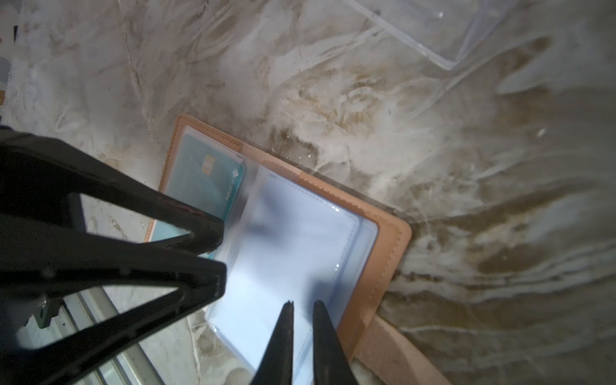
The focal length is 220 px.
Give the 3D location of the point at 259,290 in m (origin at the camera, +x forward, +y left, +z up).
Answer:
(0.120, 0.025, -0.052)

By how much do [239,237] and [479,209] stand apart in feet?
0.383

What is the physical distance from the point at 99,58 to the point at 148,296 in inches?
8.82

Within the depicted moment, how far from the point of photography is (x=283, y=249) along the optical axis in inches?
4.53

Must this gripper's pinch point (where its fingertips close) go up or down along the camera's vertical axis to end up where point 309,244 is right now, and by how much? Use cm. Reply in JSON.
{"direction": "up", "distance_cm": 2.5}

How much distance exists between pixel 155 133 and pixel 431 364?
22.1 cm

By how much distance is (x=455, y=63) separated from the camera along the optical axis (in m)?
0.088

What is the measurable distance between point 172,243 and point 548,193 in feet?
0.506

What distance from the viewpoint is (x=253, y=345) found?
0.401 ft

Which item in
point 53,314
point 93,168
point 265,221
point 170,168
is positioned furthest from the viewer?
point 53,314

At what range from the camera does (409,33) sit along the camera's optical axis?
0.096 m

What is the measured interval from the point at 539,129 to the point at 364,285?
0.281ft

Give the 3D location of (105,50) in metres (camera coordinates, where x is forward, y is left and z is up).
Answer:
(0.213, 0.197, 0.130)

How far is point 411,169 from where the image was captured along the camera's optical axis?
0.308 feet

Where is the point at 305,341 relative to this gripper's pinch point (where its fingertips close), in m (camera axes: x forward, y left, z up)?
(0.013, -0.002, -0.020)

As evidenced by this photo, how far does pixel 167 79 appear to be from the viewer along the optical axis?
0.169m

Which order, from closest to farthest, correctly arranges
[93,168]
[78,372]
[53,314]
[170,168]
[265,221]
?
[78,372] < [93,168] < [265,221] < [170,168] < [53,314]

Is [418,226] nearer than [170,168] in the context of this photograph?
Yes

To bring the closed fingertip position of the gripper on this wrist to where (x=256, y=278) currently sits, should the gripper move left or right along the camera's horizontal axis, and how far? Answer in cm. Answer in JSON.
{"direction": "left", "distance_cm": 2.6}

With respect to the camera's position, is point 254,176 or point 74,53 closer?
point 254,176

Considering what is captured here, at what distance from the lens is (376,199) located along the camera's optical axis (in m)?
0.100

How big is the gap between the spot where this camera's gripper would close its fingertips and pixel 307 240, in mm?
31

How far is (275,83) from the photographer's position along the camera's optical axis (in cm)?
12.6

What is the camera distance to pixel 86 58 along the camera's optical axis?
23.0cm

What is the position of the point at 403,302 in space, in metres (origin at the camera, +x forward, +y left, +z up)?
(0.094, -0.043, -0.045)

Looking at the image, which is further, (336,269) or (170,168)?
(170,168)

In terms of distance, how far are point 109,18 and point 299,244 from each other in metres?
0.282
